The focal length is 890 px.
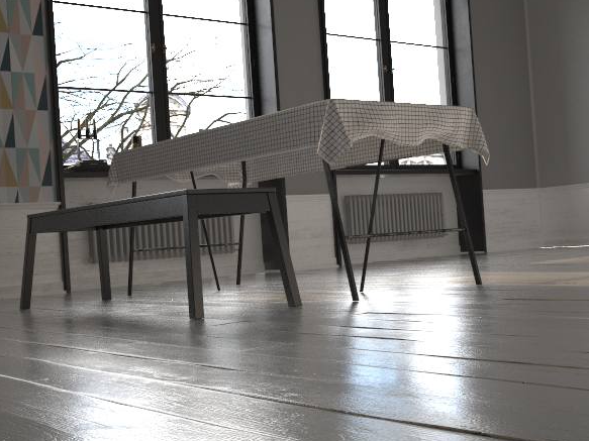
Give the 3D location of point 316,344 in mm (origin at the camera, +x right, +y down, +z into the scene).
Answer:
(54, 299, 2147)

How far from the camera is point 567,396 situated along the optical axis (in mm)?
1301

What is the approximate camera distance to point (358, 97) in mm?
48788

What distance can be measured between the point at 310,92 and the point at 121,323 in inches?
171

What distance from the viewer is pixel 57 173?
5888 mm

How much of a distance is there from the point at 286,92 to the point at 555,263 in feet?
8.96

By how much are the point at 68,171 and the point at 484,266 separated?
2.79 m

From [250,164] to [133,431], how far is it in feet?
13.3

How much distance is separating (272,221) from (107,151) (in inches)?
1474

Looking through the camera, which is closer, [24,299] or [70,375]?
[70,375]

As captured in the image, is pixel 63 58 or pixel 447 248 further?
pixel 63 58

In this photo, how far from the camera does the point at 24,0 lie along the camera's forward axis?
5.85 m

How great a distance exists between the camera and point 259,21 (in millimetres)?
7103

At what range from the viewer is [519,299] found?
9.87 ft

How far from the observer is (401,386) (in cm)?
149

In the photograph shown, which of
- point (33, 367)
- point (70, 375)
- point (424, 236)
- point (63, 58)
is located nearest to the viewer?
point (70, 375)

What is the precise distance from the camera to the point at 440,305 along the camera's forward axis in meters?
2.98

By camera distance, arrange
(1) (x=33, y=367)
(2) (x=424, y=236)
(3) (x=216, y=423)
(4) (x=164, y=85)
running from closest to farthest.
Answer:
(3) (x=216, y=423) < (1) (x=33, y=367) < (4) (x=164, y=85) < (2) (x=424, y=236)

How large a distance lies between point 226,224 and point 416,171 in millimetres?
1947

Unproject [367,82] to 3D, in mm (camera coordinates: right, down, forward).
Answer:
(4028, -7642, 49248)

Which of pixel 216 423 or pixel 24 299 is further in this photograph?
pixel 24 299

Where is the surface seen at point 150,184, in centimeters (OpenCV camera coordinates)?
(-106, -27, 663)

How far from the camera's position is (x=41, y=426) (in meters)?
1.35
